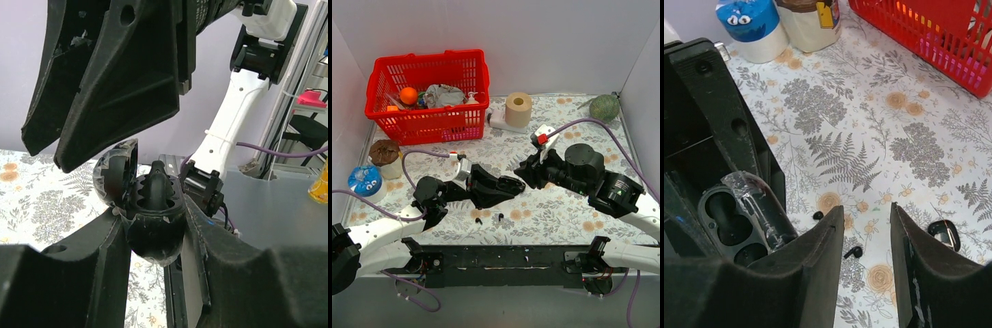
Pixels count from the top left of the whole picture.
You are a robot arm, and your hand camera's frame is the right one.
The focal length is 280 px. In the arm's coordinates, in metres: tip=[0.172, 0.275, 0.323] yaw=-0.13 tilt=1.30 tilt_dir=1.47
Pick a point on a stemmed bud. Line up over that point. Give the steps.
Stemmed bud: pixel (858, 252)
Where the gripper would land: (887, 271)
Error right in the picture: about -0.044 m
Error up in the picture: about 0.028 m
Picture right, in the arm's axes = (cos(yaw), sin(yaw)) = (cos(-0.13), sin(-0.13)) = (0.992, -0.130)
Picture up, in the arm's axes = (-sin(yaw), cos(yaw)) = (0.130, 0.992)
Move = error right * picture right + error up * picture up = -0.044 * (0.992, -0.130) + 0.028 * (0.130, 0.992) = (-0.040, 0.033) m
Target = tip + move = (0.172, 0.275) + (-0.040, 0.033) = (0.132, 0.308) m
Length of the move = sqrt((-0.040)^2 + 0.033^2) = 0.052 m
Lined up before moving (within 0.02 m)? 0.052 >= 0.02, so no
